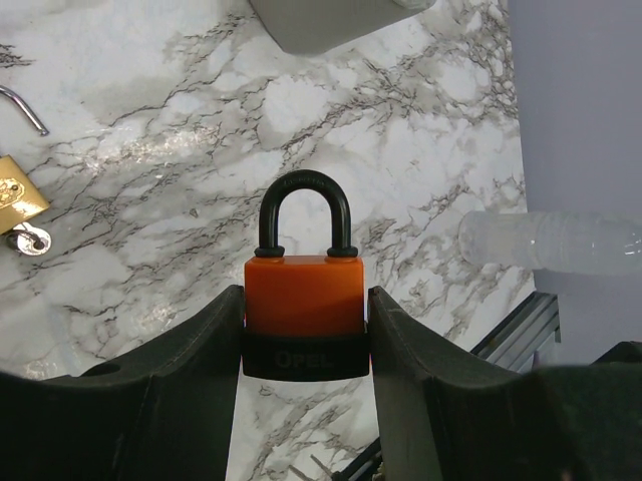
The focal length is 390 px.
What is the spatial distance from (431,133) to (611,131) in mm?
279

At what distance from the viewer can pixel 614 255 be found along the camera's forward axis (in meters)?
0.36

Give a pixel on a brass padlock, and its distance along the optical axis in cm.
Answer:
(15, 200), 19.6 cm

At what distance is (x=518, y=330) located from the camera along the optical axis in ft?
1.96

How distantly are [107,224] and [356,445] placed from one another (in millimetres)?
303

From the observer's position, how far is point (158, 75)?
24.6 cm

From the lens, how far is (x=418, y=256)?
427 millimetres

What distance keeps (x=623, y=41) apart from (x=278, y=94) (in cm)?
46.1

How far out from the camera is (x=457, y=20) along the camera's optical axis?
0.45 m

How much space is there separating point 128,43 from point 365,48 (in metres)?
0.21

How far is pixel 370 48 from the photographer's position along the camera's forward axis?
0.36 meters

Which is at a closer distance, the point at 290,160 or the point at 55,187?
the point at 55,187

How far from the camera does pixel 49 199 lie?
0.702ft

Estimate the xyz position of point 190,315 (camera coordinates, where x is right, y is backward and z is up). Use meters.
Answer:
(-0.092, -0.269, -0.048)

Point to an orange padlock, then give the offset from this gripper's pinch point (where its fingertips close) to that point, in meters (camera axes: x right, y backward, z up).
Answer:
[303, 286], offset (0.000, 0.017, 0.005)

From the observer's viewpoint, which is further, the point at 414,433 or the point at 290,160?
the point at 290,160

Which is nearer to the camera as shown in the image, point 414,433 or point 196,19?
point 414,433

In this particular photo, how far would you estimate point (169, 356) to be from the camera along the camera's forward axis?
0.08m

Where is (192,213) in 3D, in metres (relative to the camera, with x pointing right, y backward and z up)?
(-0.089, -0.266, 0.021)
